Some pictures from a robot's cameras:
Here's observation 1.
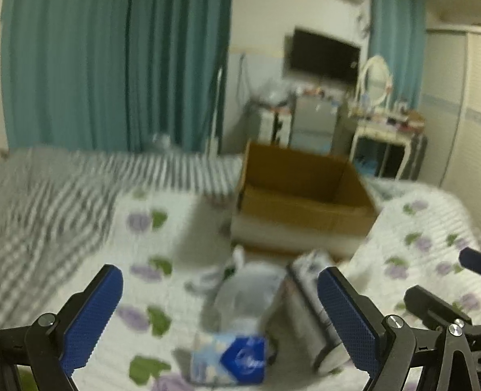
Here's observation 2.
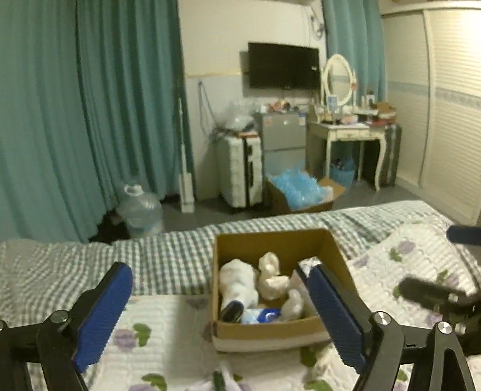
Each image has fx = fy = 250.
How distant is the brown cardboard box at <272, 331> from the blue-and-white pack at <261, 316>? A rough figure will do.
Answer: 9 cm
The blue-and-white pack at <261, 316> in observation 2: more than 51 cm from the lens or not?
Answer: no
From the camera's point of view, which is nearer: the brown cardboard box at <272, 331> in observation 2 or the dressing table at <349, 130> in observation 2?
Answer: the brown cardboard box
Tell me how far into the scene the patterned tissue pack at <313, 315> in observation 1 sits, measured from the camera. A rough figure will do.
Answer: 21 cm
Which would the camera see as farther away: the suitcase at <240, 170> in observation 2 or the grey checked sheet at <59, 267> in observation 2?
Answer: the suitcase
